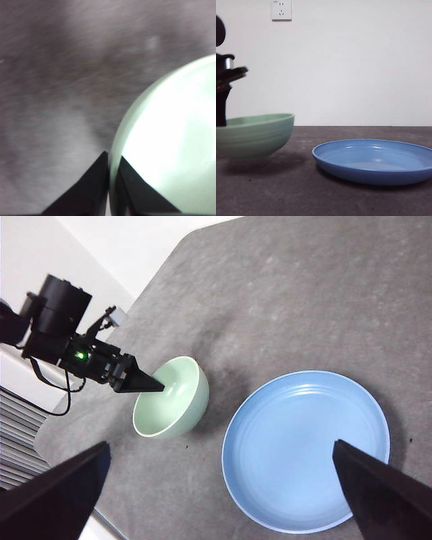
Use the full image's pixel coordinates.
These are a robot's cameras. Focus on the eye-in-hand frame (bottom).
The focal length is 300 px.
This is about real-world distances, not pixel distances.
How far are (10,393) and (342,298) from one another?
1.348m

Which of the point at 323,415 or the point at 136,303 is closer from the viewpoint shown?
the point at 323,415

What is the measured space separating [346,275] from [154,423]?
39.6 centimetres

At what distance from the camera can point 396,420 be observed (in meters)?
0.337

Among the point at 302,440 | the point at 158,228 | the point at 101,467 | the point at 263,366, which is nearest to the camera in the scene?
the point at 101,467

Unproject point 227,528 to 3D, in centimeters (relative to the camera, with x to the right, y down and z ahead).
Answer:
(0.7, 18.3, 36.8)

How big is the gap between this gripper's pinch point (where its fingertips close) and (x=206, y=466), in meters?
0.325

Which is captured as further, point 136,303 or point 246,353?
point 136,303

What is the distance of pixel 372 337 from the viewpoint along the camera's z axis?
0.411 m

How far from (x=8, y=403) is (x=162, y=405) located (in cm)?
109.4

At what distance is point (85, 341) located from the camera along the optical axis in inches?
17.22

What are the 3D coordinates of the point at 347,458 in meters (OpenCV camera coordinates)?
(0.044, 0.029, 0.108)

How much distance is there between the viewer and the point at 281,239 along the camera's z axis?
66.8 cm

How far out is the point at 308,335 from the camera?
47.2cm

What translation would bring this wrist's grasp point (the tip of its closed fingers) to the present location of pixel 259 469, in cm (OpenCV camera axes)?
(4.7, 8.6, 25.7)

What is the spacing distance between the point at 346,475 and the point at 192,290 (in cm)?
69.9

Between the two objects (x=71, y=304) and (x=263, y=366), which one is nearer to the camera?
(x=71, y=304)

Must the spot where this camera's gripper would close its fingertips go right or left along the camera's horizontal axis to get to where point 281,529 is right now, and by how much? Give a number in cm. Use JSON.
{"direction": "right", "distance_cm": 6.1}

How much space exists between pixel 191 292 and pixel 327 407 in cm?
48.7

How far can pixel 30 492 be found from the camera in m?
0.083

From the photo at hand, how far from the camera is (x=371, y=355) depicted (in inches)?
15.62

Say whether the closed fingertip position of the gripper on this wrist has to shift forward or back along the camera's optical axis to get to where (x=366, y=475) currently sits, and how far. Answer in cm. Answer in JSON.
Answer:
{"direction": "back", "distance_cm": 2.6}

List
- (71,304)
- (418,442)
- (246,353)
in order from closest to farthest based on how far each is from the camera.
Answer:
(418,442) → (71,304) → (246,353)

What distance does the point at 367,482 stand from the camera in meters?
0.096

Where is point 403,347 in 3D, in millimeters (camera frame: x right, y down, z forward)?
(225, -36, 379)

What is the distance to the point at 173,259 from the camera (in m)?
0.928

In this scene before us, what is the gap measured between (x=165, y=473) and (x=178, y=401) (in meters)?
0.117
